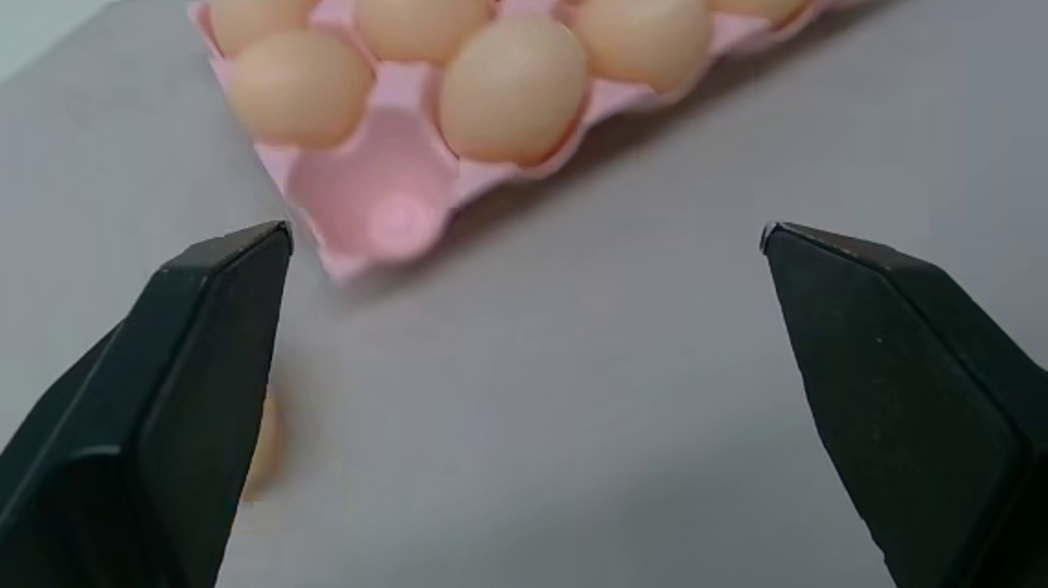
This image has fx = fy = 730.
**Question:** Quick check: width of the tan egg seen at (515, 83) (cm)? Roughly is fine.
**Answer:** 4 cm.

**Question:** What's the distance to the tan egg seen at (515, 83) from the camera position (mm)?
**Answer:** 195 mm.

